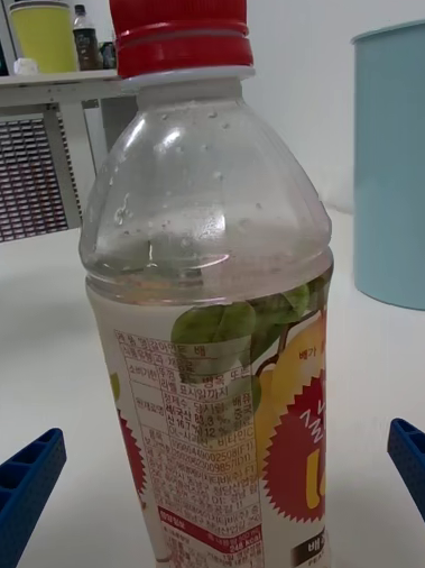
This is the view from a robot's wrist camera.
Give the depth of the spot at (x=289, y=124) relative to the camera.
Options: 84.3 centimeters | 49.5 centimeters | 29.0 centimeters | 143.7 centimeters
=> 84.3 centimeters
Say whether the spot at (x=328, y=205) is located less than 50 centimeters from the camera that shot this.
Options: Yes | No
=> No
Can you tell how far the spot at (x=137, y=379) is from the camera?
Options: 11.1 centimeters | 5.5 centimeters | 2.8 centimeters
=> 11.1 centimeters
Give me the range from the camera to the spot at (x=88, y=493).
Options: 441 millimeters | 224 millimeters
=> 224 millimeters
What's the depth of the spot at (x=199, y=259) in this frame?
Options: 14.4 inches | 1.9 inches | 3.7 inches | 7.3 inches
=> 3.7 inches
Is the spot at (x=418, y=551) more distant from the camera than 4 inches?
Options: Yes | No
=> Yes
